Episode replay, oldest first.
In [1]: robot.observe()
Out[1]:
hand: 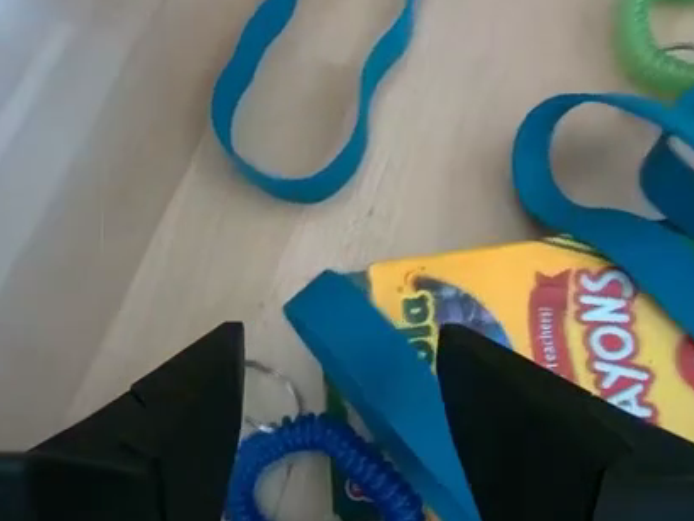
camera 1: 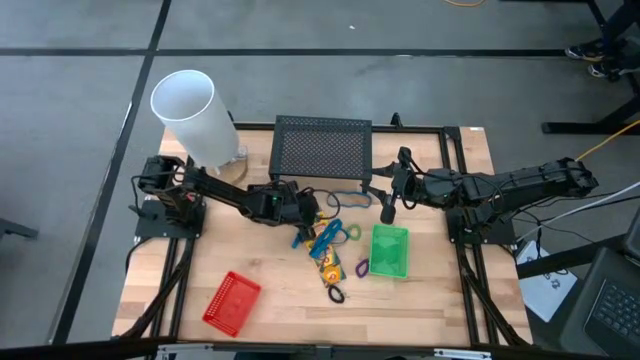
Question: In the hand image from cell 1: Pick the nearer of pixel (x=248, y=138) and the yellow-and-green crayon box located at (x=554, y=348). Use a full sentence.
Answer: Of pixel (x=248, y=138) and the yellow-and-green crayon box located at (x=554, y=348), the one in front from the camera's view is the yellow-and-green crayon box located at (x=554, y=348).

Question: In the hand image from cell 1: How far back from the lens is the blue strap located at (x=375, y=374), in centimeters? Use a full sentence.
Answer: The camera is separated from the blue strap located at (x=375, y=374) by 13.5 centimetres.

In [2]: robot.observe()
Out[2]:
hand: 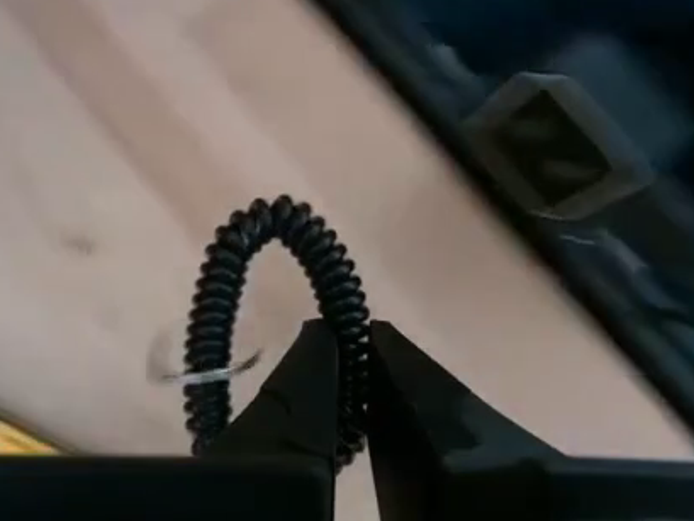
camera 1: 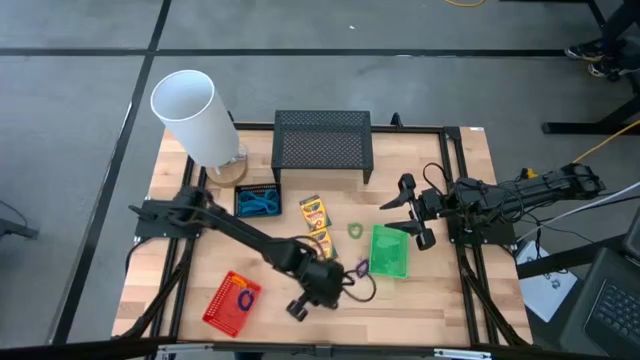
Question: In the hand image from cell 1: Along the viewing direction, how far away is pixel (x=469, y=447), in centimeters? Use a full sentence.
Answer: Pixel (x=469, y=447) lies at roughly 9.4 centimetres from the camera.

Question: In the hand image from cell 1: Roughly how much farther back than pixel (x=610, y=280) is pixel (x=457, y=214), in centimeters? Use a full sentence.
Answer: The range offset of pixel (x=457, y=214) beyond pixel (x=610, y=280) is 2.9 centimetres.

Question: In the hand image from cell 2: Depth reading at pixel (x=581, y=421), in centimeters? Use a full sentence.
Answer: The camera sees pixel (x=581, y=421) at a depth of 21.0 centimetres.

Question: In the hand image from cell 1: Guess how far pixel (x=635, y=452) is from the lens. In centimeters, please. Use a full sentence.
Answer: The estimated depth of pixel (x=635, y=452) from the camera is 6.4 centimetres.

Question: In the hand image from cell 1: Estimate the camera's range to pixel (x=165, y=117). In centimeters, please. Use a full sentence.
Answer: The z-distance from the camera to pixel (x=165, y=117) is 20.1 centimetres.

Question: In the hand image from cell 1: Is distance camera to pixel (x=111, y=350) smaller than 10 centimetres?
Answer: No

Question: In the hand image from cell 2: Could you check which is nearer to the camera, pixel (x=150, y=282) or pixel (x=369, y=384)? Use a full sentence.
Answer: Of pixel (x=150, y=282) and pixel (x=369, y=384), nearest the camera position is pixel (x=369, y=384).

